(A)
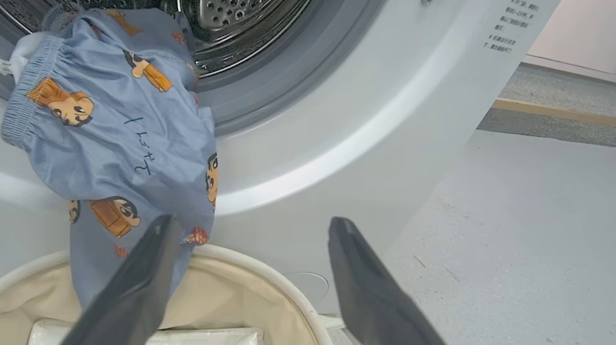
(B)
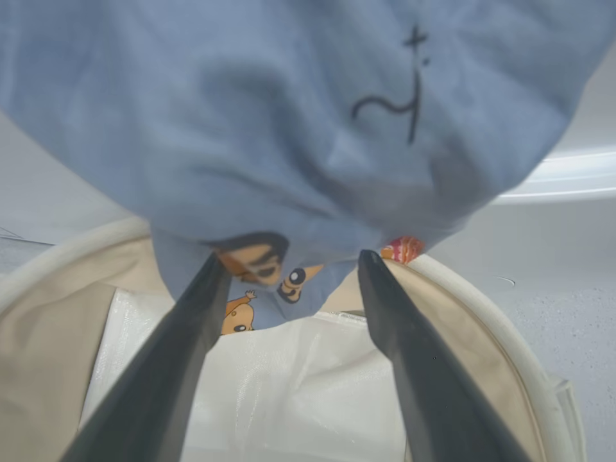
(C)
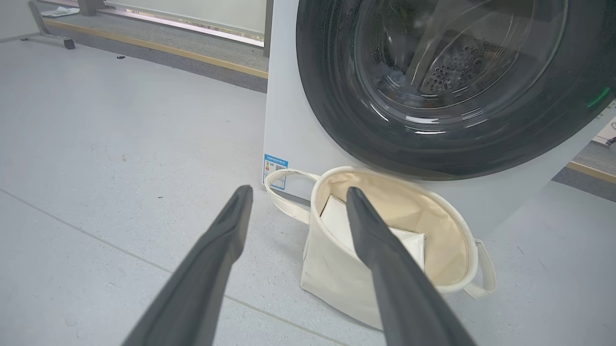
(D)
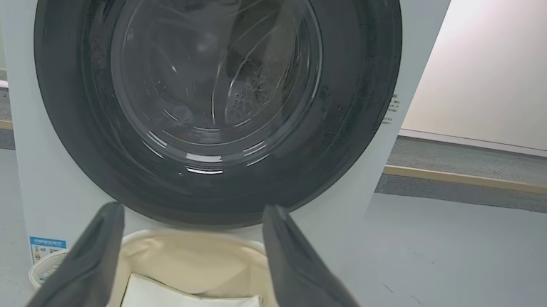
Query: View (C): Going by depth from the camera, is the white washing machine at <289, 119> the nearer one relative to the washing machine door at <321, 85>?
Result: Nope.
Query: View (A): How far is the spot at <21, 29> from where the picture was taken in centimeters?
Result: 28.6 centimetres.
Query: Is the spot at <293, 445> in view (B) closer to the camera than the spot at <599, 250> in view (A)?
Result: Yep.
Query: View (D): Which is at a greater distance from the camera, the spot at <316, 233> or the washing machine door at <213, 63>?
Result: The spot at <316, 233>.
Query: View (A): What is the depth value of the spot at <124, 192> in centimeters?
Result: 24.8 centimetres.
